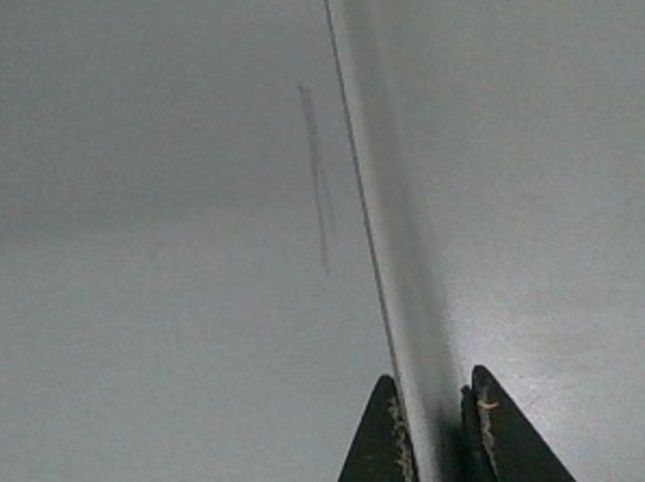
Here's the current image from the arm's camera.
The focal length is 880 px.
- How far does point column 453, row 7 lie from the point of view of this shot? [m]
- roughly 0.134 m
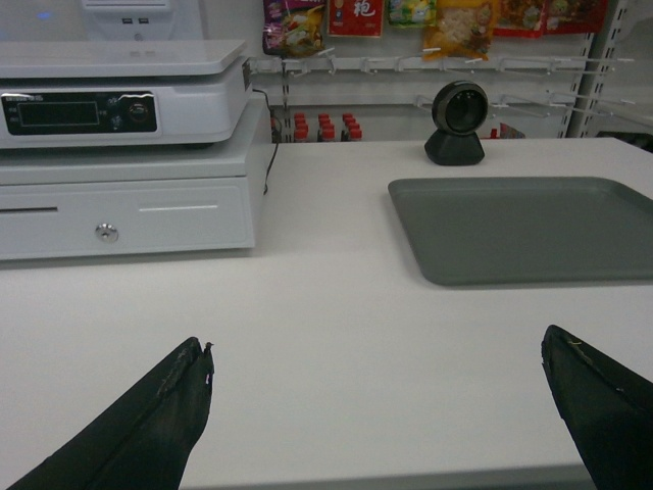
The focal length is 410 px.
- How far does the drawer at column 122, row 153 lie from the point of view of this shot? [m]
- roughly 0.424 m
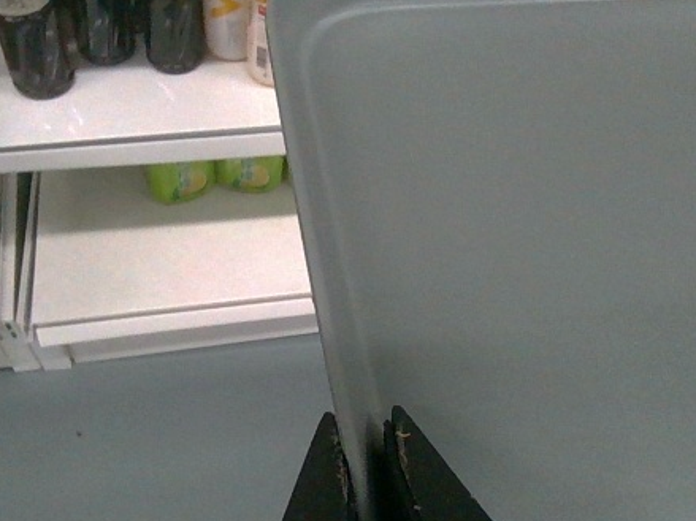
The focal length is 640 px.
- How far does point column 538, row 507 lie from the point of view of this shot? [m]
- roughly 0.103 m
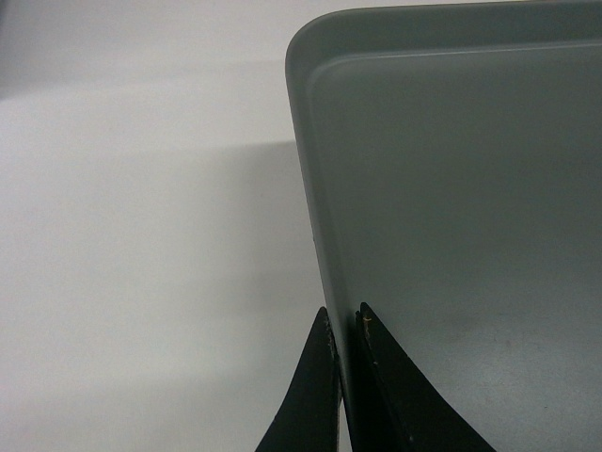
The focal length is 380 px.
- How far does the counter at column 142, row 236 lie from the point of view of this shot? [m]
- roughly 0.184 m
